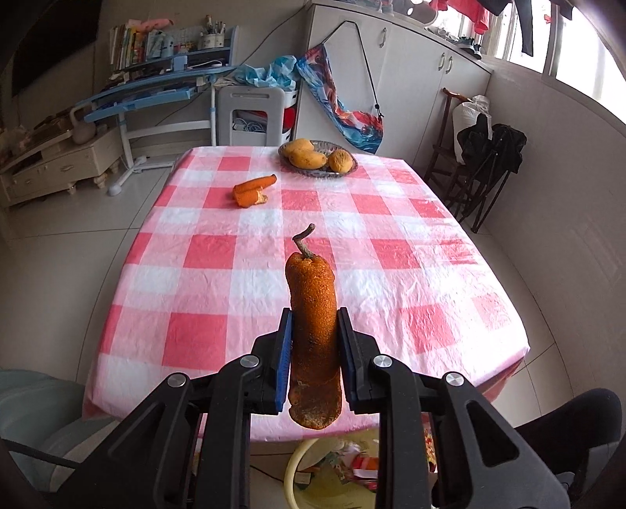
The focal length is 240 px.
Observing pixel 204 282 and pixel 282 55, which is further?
pixel 282 55

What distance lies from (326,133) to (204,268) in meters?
1.191

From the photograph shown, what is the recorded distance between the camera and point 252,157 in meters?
0.423

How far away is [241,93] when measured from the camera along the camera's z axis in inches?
36.89

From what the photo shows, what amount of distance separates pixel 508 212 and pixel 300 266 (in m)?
1.514

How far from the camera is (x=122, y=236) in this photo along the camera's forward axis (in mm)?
786

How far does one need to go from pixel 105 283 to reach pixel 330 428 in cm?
88.9

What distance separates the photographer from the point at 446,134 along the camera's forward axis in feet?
3.954

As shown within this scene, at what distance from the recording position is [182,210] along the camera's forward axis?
11.54 inches

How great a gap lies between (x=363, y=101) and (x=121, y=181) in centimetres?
141.4

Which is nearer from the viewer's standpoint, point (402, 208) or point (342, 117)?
point (402, 208)

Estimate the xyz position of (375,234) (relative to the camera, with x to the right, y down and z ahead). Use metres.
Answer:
(0.087, -0.026, 0.316)

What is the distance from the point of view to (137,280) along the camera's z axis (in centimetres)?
20.5

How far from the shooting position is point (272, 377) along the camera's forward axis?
7.4 cm

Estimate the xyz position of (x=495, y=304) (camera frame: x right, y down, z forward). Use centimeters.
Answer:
(24.5, 6.6, 24.7)

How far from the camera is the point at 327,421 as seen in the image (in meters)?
0.090

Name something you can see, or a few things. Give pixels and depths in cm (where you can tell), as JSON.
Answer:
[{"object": "peel", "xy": [313, 340], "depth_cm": 10.3}, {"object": "tablecloth", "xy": [250, 255], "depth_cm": 25.9}, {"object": "dish", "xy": [326, 147]}]

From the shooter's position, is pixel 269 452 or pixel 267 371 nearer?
pixel 267 371
